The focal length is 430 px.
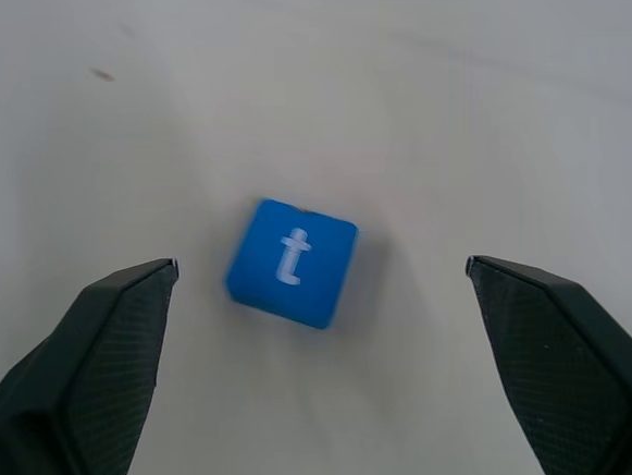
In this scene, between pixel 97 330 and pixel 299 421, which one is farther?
pixel 299 421

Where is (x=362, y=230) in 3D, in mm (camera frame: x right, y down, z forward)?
(15, -2, 141)

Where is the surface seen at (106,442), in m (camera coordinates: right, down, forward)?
(-0.032, 0.031, 0.063)

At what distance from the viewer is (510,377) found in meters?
0.084

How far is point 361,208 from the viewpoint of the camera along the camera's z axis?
0.474 feet

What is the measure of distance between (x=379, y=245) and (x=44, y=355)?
99 millimetres

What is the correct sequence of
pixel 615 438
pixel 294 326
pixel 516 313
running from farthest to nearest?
pixel 294 326, pixel 516 313, pixel 615 438

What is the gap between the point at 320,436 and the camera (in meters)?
0.110

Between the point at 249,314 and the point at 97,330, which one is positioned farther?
the point at 249,314

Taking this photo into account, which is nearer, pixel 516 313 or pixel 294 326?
pixel 516 313

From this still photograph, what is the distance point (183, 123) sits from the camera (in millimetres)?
157

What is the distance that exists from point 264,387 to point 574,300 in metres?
0.078

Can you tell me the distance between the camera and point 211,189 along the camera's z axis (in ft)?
0.473

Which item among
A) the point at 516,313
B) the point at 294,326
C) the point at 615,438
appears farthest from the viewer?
the point at 294,326

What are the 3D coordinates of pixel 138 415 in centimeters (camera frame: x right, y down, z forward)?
(-3.2, 3.2, 7.7)

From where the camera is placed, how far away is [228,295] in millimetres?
126

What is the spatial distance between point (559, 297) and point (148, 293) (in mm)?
75

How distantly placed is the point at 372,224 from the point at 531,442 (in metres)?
0.079

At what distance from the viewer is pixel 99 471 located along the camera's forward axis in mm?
62

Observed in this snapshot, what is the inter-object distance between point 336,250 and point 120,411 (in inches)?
2.83

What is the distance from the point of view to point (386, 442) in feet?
0.353

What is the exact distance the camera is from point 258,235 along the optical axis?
0.411 ft

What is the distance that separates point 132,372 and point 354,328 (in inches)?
2.71
